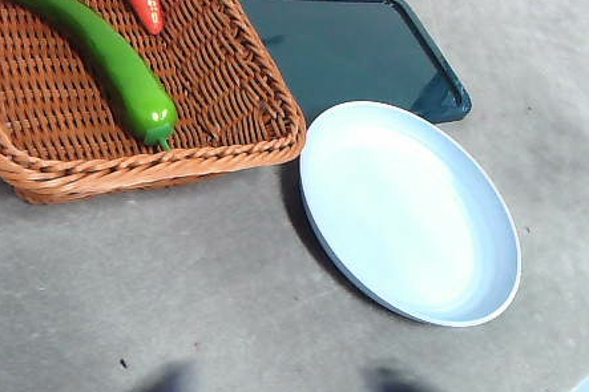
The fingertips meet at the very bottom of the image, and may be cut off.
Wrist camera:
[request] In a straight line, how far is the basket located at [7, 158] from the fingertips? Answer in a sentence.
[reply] I'd put it at 203 mm.
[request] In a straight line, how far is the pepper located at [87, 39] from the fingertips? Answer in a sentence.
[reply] I'd put it at 312 mm.
